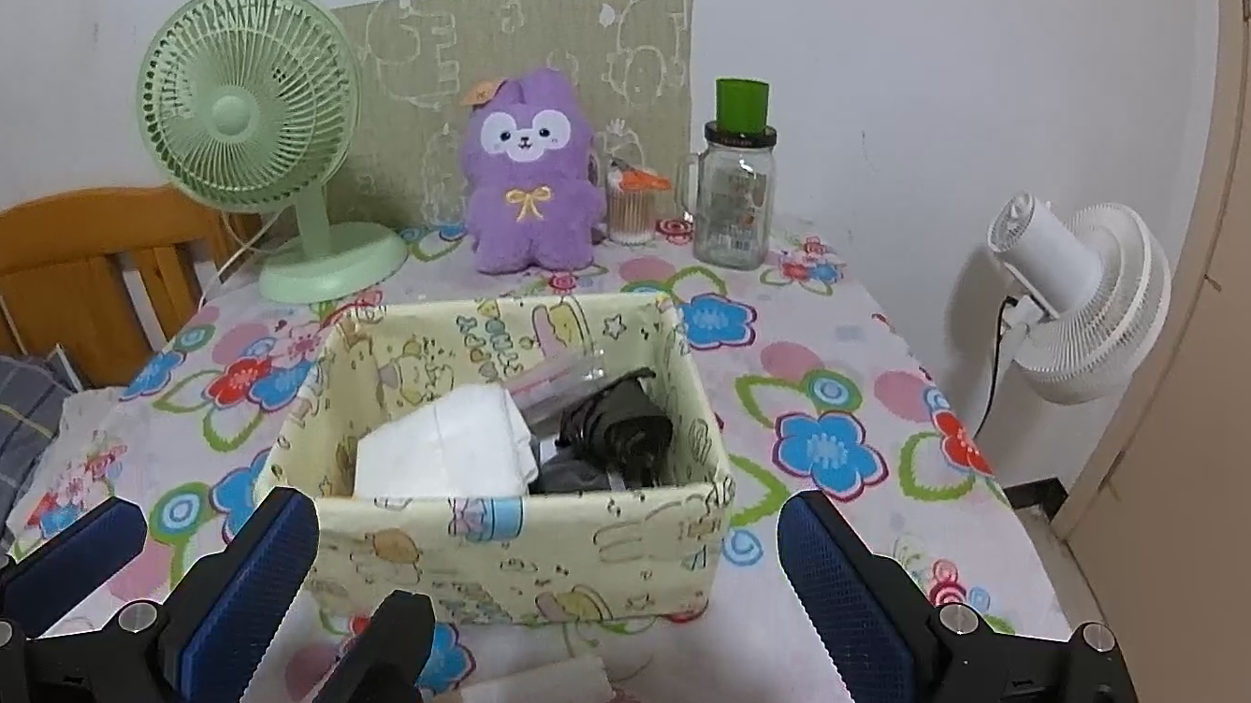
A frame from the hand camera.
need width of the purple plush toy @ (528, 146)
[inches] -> 5.0 inches
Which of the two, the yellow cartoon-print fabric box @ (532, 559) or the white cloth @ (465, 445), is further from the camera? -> the white cloth
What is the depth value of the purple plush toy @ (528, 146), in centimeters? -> 54.7 centimeters
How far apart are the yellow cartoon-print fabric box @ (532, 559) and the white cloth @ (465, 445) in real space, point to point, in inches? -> 2.4 inches
